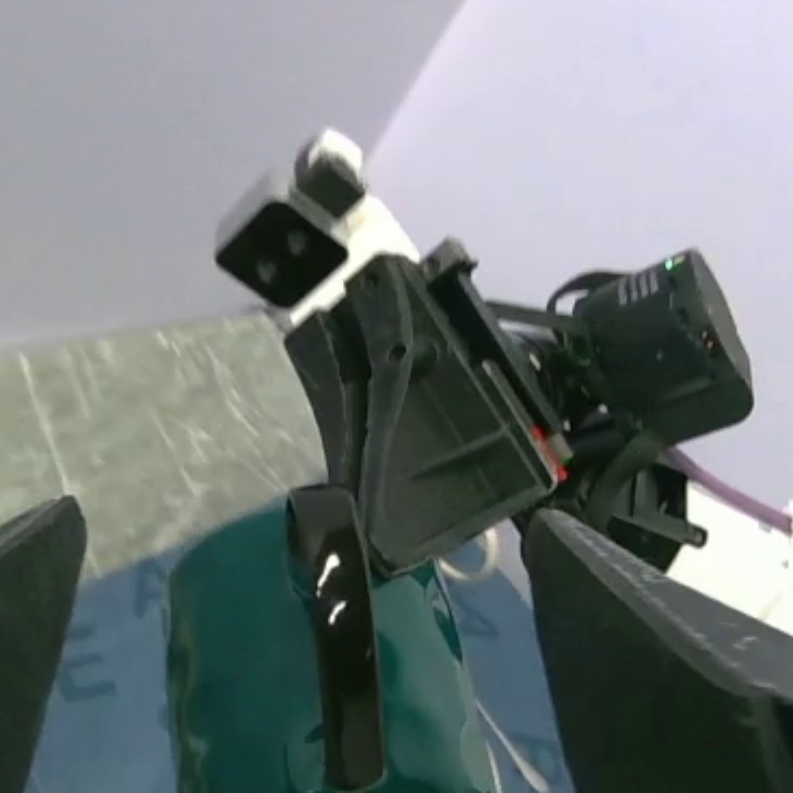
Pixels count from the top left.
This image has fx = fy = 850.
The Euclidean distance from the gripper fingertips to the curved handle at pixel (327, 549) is 2.0 in.
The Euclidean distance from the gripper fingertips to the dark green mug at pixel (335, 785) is 3.1 in.
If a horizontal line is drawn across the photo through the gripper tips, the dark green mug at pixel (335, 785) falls below it.
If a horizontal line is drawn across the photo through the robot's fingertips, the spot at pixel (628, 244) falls above it.
